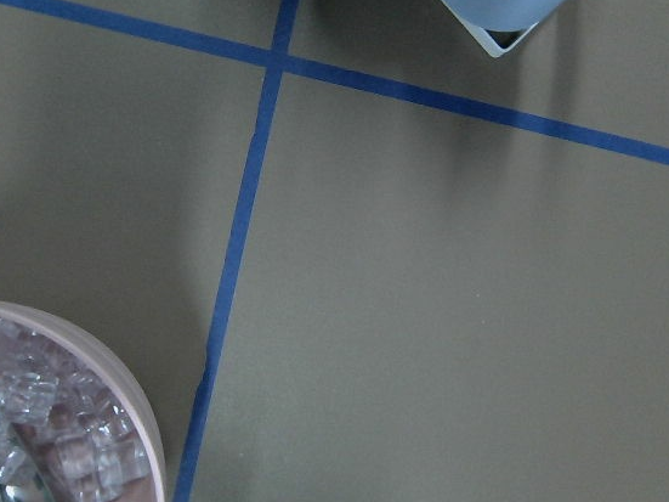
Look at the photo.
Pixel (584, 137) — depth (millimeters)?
Maybe 357 millimeters.

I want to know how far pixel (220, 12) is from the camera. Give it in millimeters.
It's roughly 331 millimeters from the lens.

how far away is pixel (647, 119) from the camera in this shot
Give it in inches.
Estimated at 14 inches.

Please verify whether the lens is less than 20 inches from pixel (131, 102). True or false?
True.

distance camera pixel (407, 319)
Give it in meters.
Close to 0.36 meters.

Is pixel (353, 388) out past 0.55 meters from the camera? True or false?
False.

